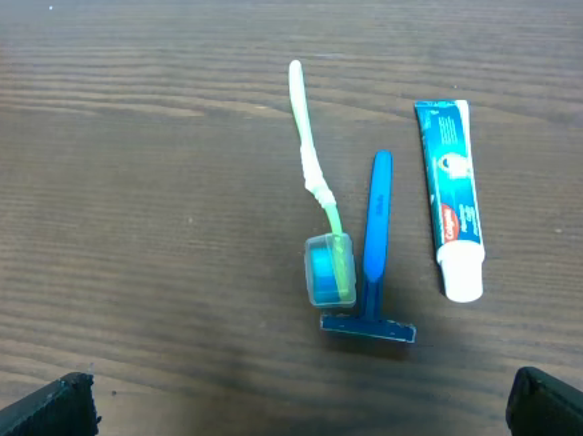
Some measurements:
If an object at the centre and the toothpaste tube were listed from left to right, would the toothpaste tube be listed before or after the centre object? After.
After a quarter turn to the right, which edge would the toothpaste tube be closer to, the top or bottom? Bottom.
